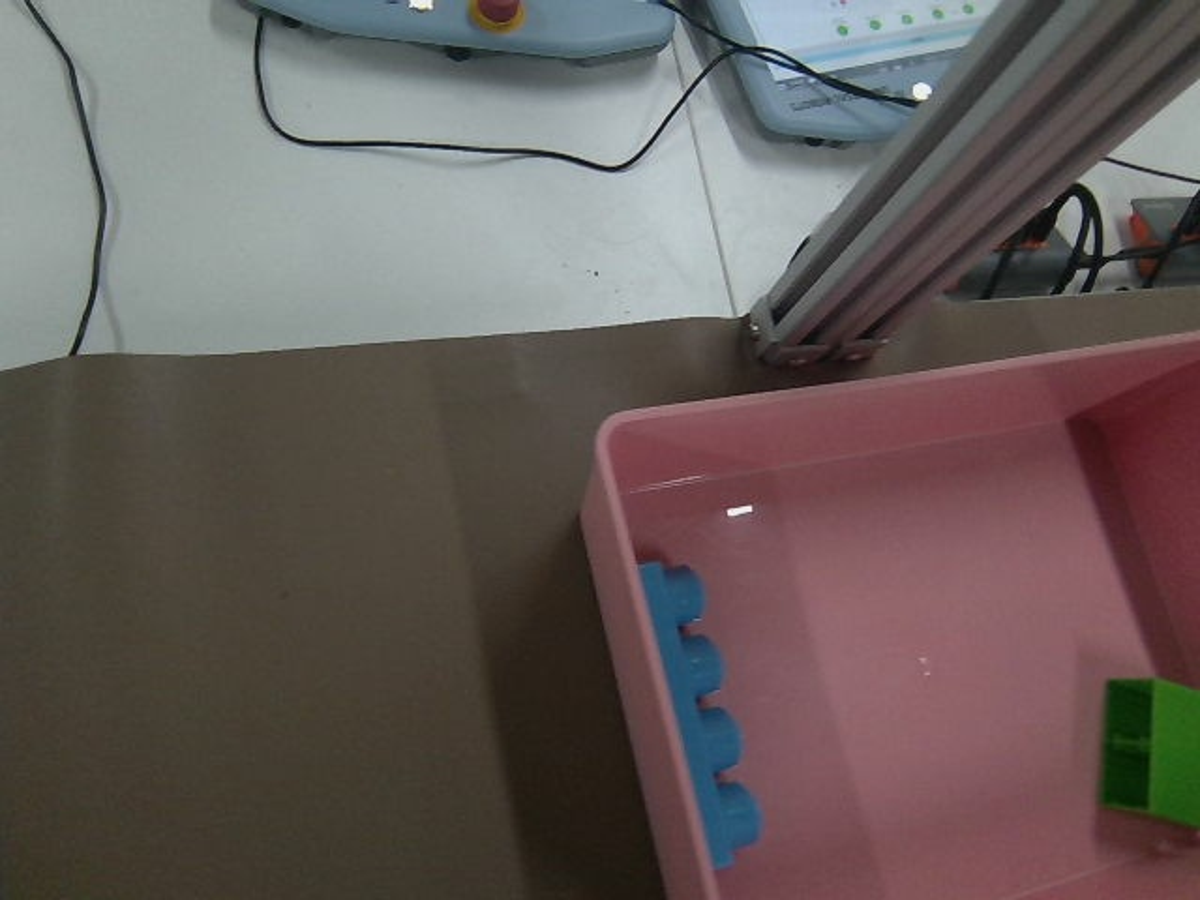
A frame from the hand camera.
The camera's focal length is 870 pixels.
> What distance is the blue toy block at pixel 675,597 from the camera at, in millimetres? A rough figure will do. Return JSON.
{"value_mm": 387}
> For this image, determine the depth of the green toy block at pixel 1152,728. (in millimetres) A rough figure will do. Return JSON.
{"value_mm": 412}
